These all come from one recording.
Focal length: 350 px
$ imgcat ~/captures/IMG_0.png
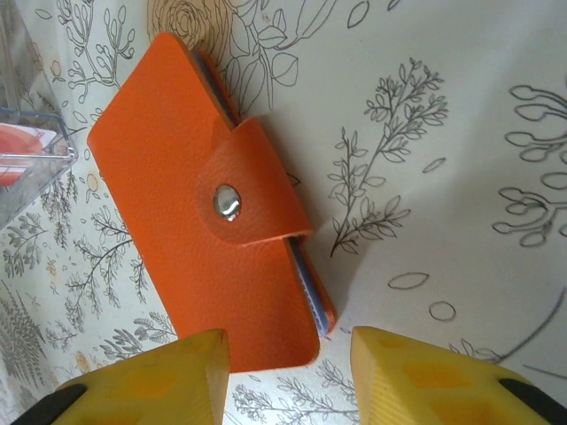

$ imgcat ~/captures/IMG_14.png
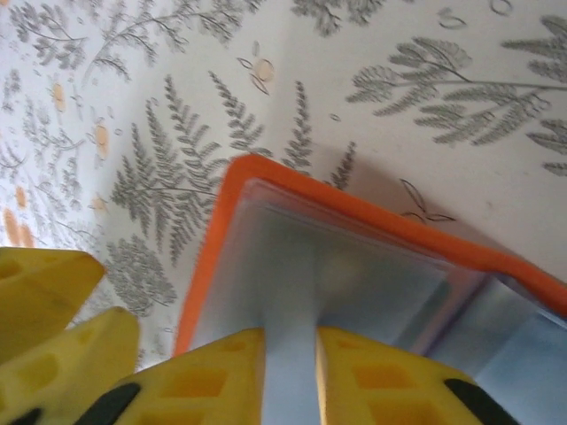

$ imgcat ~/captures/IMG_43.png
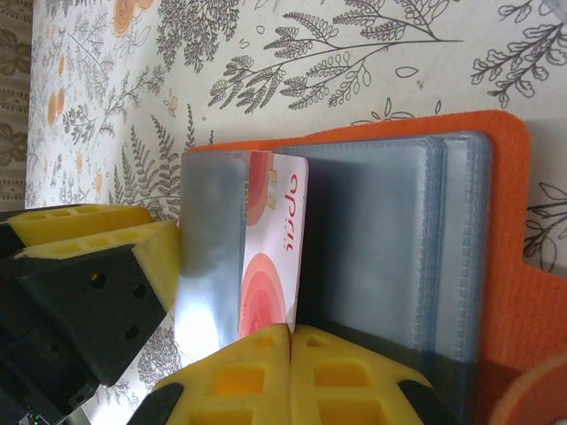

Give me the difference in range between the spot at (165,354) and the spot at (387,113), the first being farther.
Approximately 90 mm.
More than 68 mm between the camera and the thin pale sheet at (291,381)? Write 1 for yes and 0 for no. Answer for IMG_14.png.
1
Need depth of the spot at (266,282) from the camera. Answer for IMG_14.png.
Roughly 99 mm from the viewpoint.
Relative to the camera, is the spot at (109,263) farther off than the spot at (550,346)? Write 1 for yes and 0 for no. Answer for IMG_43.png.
1
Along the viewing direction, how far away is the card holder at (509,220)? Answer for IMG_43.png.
About 67 mm.
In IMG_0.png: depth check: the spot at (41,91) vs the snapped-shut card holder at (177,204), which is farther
The spot at (41,91), it's more distant.
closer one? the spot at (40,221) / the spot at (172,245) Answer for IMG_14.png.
I'd say the spot at (172,245).
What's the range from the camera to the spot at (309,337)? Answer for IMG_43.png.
The camera is 83 mm from the spot at (309,337).
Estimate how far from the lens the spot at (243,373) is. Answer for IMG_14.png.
The depth is 68 mm.
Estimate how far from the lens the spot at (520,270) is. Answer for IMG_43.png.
Roughly 66 mm from the viewpoint.
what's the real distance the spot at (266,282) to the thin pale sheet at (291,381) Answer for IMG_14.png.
About 34 mm, straight-line.
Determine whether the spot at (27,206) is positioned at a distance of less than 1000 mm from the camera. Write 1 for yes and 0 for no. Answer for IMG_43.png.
1
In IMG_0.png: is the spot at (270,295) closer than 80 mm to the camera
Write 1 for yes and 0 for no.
0
